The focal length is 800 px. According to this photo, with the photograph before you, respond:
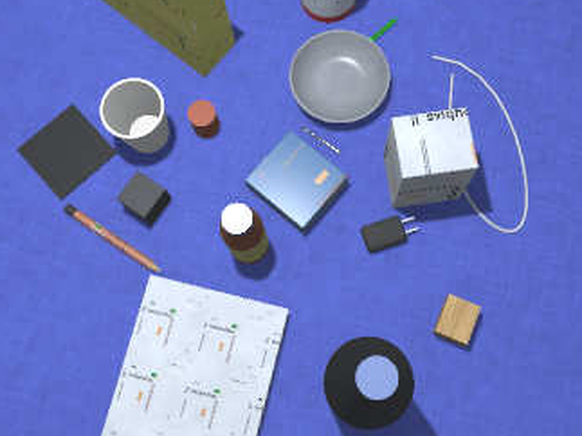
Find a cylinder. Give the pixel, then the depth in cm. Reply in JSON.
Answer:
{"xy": [204, 119], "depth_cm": 89.0}

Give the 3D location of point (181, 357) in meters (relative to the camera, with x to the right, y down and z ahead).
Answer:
(-0.116, 0.147, 0.854)

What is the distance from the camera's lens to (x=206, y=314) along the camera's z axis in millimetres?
863

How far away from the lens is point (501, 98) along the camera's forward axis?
0.924 meters

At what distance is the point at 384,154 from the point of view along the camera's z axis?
899mm

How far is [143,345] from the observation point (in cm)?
85.9

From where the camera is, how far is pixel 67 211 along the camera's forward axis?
2.968 ft

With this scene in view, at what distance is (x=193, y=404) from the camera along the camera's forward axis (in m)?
0.843

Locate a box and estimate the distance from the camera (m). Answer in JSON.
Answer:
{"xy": [429, 157], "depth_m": 0.782}

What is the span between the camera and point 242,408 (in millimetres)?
840

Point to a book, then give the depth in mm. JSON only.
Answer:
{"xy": [188, 402], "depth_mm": 843}

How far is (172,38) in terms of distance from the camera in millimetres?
896
